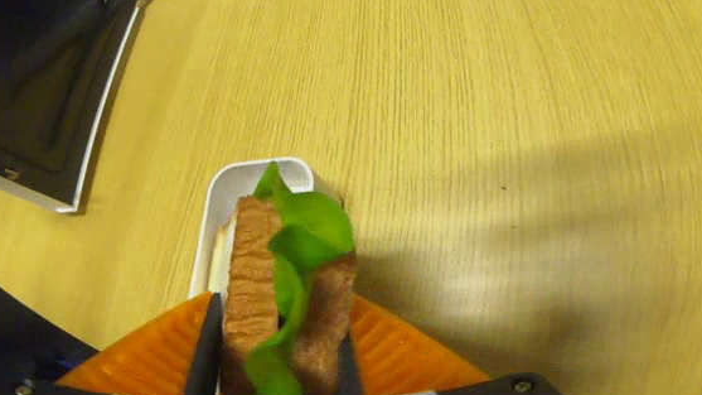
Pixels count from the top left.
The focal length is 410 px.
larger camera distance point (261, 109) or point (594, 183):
point (261, 109)
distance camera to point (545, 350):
19.5 cm
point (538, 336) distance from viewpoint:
19.8 cm
